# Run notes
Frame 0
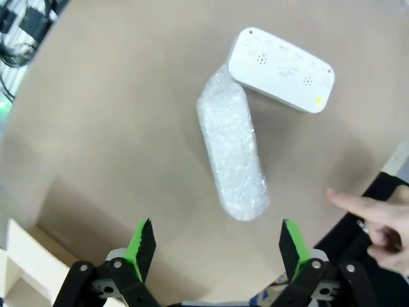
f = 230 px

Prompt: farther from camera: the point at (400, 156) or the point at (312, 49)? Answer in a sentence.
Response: It would be the point at (400, 156).

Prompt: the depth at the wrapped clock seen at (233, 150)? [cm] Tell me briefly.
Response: Approximately 24.8cm.

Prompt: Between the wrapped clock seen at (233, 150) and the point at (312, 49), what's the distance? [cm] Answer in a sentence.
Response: They're about 20.0cm apart.

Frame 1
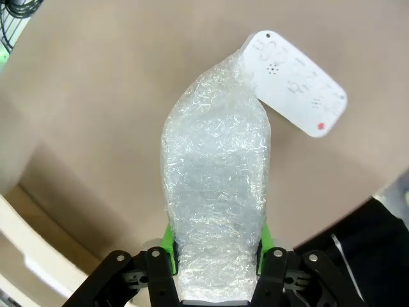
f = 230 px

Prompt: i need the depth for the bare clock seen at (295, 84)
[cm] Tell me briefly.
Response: 22.8cm, roughly.

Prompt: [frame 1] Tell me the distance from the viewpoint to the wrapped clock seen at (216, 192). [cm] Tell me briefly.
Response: Approximately 11.6cm.

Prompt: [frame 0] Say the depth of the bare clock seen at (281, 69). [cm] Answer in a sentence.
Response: Its depth is about 25.3cm.

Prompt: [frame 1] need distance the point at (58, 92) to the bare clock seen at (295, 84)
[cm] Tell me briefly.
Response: Looks like 31.9cm.

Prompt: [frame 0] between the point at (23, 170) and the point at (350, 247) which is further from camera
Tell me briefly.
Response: The point at (350, 247), by depth.

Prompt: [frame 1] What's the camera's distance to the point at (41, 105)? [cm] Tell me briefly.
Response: 29.2cm or so.

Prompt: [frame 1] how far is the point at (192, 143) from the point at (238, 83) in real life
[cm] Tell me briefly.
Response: About 4.1cm apart.

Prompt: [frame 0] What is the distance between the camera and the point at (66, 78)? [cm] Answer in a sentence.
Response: The point at (66, 78) sits about 29.5cm away.

